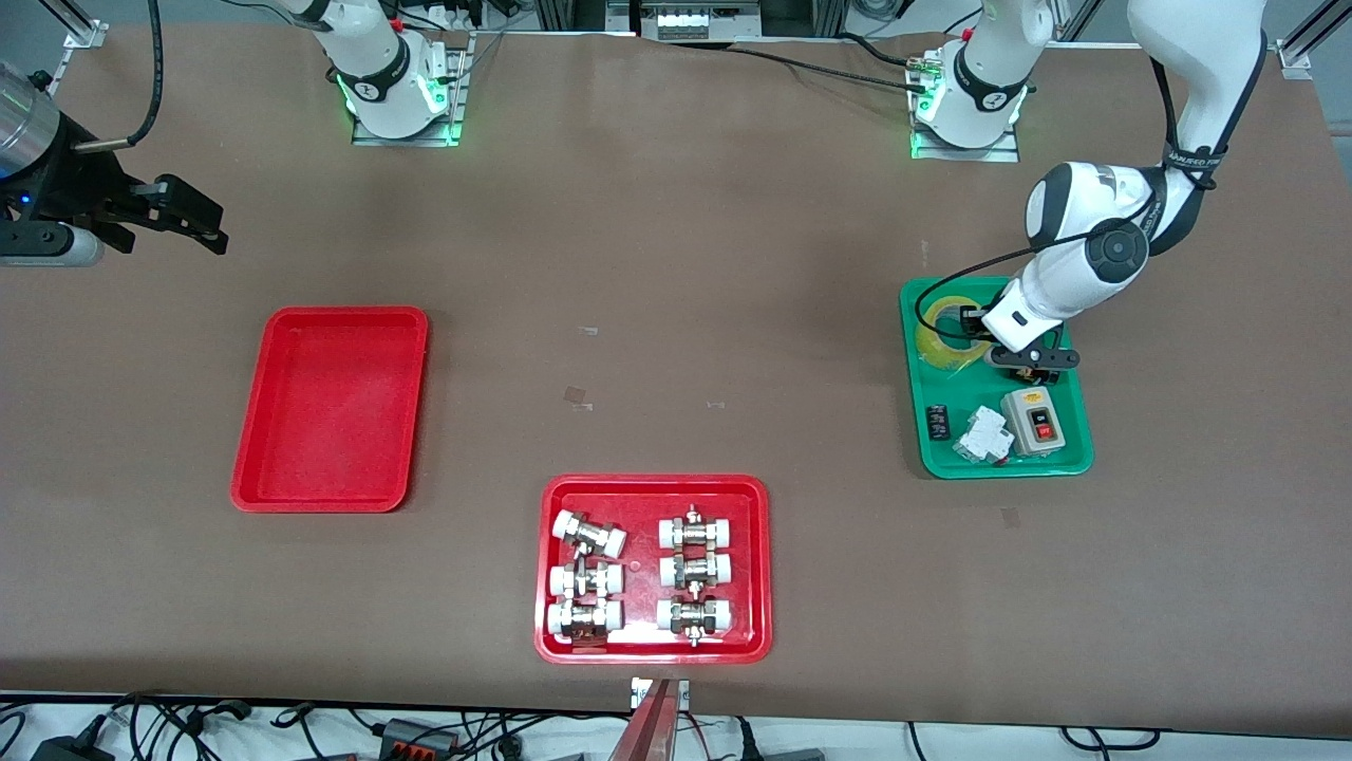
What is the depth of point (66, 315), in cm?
116.1
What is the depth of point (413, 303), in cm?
115.9
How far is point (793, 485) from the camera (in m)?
1.062
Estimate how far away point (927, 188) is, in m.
1.227
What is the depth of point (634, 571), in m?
1.021
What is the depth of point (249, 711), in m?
0.968
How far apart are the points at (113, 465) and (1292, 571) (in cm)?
179.7
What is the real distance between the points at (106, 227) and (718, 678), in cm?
88.1
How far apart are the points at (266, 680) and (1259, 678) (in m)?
1.406
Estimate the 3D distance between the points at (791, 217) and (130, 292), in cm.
114.5
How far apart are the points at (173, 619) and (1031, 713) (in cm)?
122.9
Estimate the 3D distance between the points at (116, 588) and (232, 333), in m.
0.415
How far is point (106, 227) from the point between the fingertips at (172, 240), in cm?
5.1
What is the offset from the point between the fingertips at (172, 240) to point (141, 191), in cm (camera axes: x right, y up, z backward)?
4.5, 2.1, 9.8
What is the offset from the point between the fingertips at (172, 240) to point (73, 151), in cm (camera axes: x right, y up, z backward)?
2.9, 3.9, 14.4
